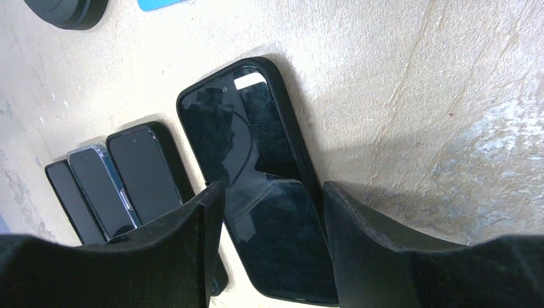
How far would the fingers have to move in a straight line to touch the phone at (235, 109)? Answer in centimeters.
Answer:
4.7 cm.
